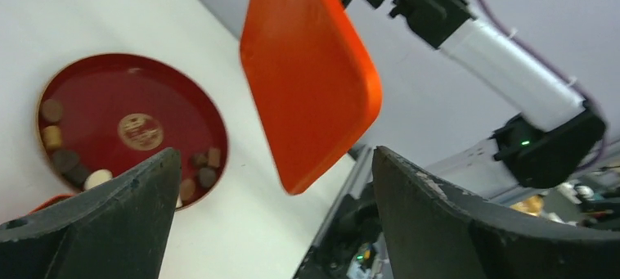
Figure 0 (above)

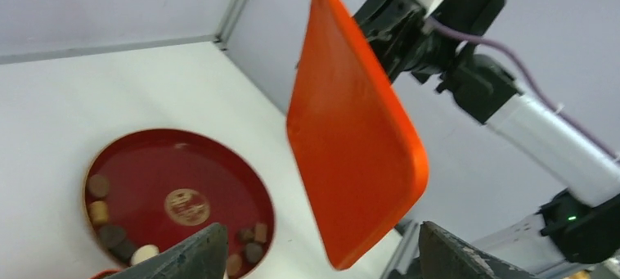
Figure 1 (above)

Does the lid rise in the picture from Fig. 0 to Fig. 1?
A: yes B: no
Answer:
B
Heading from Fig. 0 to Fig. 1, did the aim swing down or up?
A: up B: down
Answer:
A
